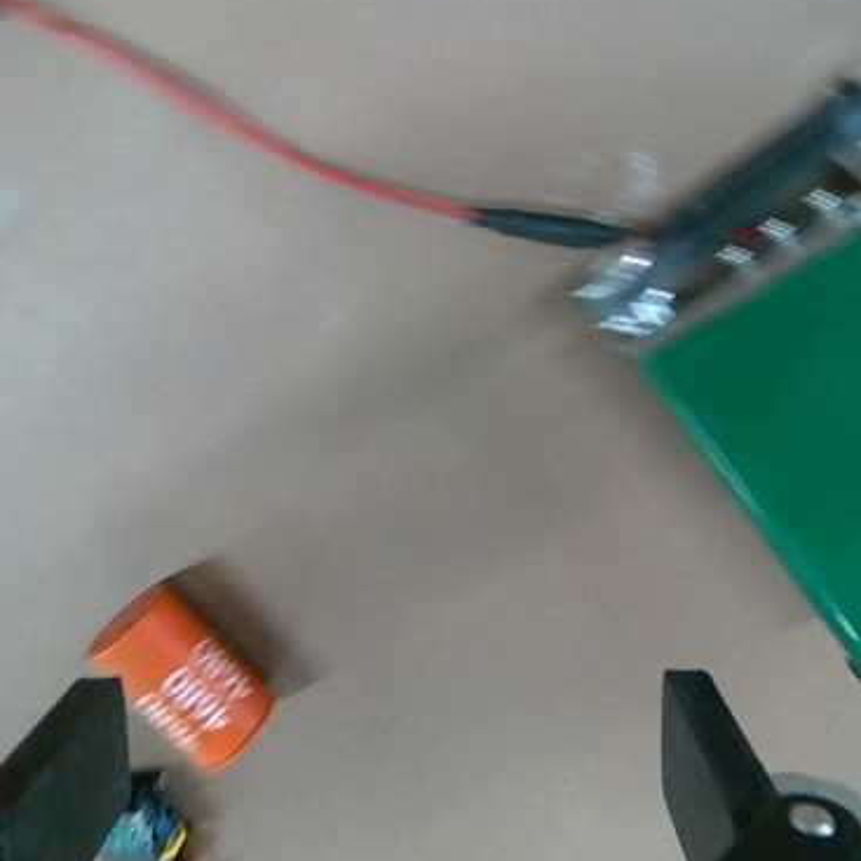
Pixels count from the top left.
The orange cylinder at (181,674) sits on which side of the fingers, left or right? left
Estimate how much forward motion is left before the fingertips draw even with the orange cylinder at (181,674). ~23.3 cm
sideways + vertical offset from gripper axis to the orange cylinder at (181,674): left by 11.4 cm, down by 10.4 cm
